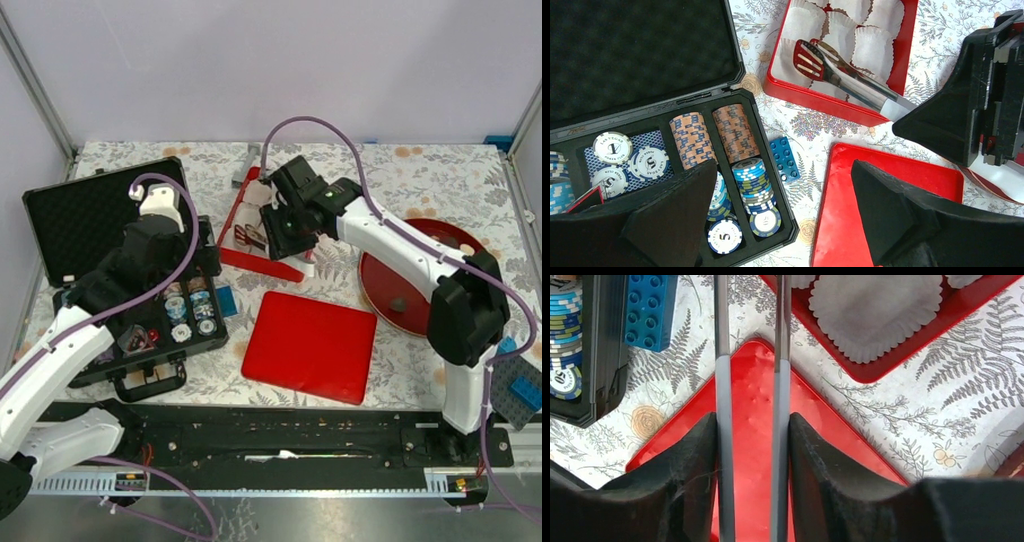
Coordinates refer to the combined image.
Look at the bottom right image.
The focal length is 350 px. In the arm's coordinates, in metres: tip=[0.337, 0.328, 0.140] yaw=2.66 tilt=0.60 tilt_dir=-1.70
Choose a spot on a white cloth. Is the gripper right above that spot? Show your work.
White cloth: at (986, 392)
Where the gripper would land: (794, 348)
Error right in the image ≈ 0.141 m
Error up in the image ≈ -0.027 m
Image right, in the arm's axes = (cos(yaw), sin(yaw)) = (cos(2.66), sin(2.66)) = (-0.886, 0.463)
Image up, in the arm's axes = (-sin(yaw), cos(yaw)) = (-0.463, -0.886)
Move = error right × image right + error up × image up = 0.141 × (-0.886, 0.463) + (-0.027) × (-0.463, -0.886) = (-0.112, 0.089) m
New position = tip + move = (0.337, 0.328) + (-0.112, 0.089) = (0.225, 0.417) m
Length of the move = √((-0.112)² + 0.089²) = 0.143 m
Lined up (within 0.02 m)? 0.143 ≥ 0.02, so no
